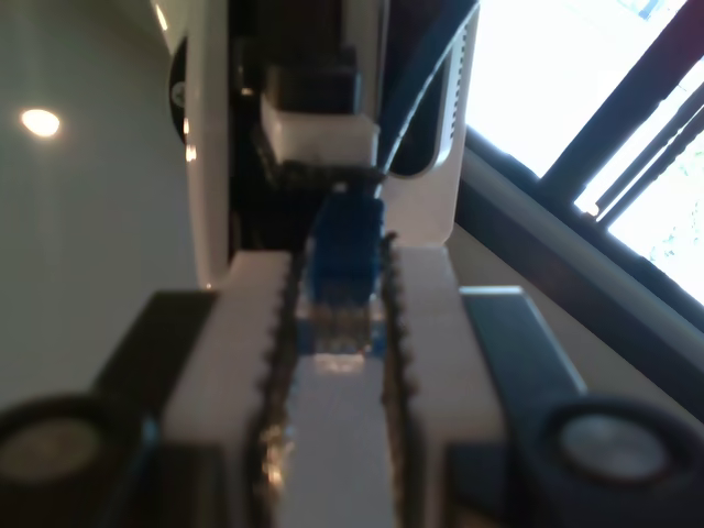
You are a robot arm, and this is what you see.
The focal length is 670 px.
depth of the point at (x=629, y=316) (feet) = 6.0
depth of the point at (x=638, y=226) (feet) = 7.4
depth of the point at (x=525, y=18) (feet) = 7.8
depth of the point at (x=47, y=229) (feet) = 6.0
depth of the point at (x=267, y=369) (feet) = 0.3
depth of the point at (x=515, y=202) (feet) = 6.4
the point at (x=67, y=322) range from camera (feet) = 5.6
